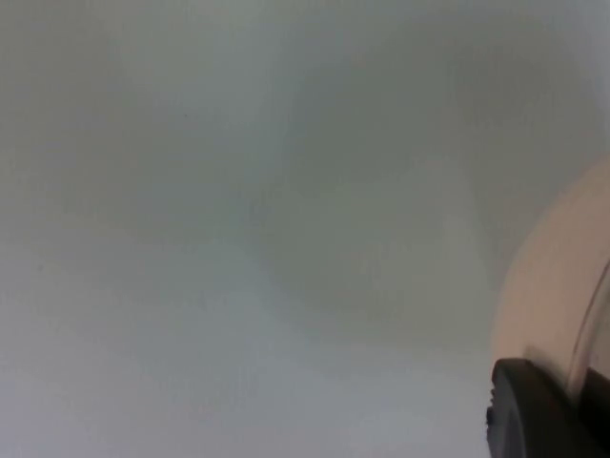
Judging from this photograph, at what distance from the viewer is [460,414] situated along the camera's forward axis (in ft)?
0.794

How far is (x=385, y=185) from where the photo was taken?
0.725 ft

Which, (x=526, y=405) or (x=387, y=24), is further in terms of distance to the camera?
(x=387, y=24)

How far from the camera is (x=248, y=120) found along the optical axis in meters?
0.208

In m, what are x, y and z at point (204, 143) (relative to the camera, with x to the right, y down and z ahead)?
(-0.037, -0.034, 0.206)

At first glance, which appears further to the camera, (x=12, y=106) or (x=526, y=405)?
(x=12, y=106)

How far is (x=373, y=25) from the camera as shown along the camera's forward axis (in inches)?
8.30

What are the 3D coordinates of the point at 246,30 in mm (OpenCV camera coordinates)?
(-22, -72, 203)

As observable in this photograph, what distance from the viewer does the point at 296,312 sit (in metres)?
0.222

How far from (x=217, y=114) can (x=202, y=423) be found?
11.5 centimetres

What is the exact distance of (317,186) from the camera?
0.710ft

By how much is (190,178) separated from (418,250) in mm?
91

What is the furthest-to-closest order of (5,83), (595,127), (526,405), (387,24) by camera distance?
(595,127) > (387,24) > (5,83) > (526,405)

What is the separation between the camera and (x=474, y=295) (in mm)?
234

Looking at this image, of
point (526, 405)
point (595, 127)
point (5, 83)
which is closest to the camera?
point (526, 405)

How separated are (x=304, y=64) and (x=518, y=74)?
8.2cm

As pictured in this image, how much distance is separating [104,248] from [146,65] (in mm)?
65

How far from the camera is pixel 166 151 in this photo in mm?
204

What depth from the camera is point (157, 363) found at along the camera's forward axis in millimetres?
215

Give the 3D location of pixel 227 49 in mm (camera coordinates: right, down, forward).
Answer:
(-28, -66, 203)

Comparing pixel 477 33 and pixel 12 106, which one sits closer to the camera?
pixel 12 106

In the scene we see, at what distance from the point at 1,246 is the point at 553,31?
21.4cm

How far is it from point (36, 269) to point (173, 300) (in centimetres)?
4.7
